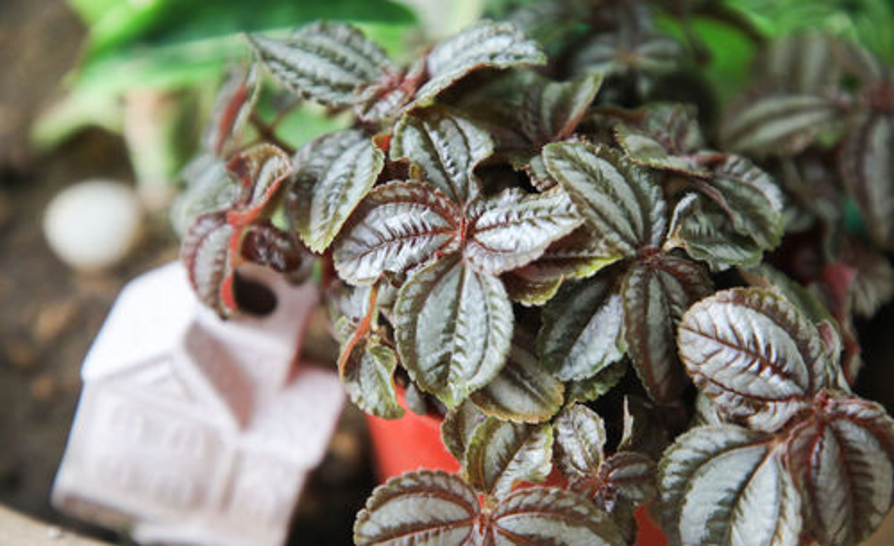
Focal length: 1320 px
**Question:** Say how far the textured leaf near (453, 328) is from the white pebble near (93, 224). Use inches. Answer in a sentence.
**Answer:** The direct distance between the textured leaf near (453, 328) and the white pebble near (93, 224) works out to 6.1 in.

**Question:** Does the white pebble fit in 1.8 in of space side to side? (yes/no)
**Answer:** yes

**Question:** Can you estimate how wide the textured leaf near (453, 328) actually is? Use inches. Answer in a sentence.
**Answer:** The real width of the textured leaf near (453, 328) is roughly 1.0 in.

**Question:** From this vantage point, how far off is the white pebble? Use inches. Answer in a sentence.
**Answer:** From the viewpoint of this photo, the white pebble is 14.0 in away.

